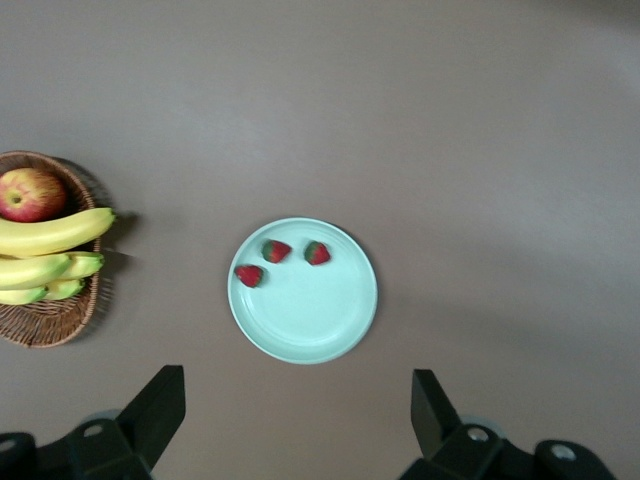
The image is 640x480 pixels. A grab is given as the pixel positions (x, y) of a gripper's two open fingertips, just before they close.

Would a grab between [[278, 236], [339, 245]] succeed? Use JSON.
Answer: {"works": false, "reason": "too_narrow"}

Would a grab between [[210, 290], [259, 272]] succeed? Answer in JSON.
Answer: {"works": false, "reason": "finger_hits_object"}

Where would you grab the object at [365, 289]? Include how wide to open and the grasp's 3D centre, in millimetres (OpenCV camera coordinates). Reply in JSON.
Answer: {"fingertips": [[233, 248], [273, 272]], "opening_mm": 64, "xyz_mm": [-95, 22, 533]}

